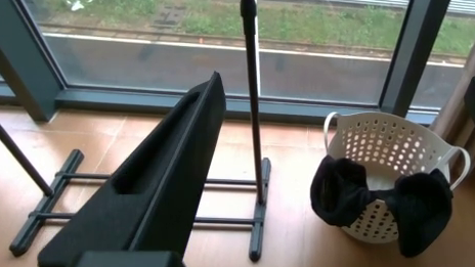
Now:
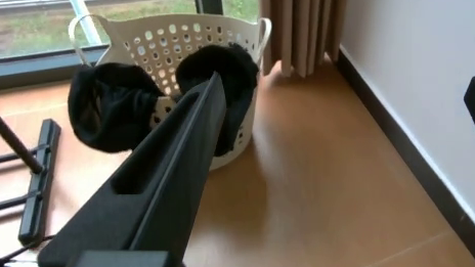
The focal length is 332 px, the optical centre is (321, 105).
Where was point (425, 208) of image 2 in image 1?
out of view
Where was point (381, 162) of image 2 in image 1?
out of view
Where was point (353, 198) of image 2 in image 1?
out of view
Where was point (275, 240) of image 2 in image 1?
out of view
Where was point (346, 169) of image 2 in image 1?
out of view
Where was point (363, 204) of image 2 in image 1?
out of view
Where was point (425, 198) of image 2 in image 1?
out of view
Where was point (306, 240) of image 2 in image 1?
out of view
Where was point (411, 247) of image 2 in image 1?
out of view
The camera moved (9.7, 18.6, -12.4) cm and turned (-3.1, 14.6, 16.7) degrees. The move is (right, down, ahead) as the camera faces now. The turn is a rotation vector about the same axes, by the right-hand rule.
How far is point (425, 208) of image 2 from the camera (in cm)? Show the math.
Match in image 1: out of view, so can't triangulate
Depth: about 90.4 cm
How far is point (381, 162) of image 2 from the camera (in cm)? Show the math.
Match in image 1: out of view, so can't triangulate
Depth: about 99.7 cm
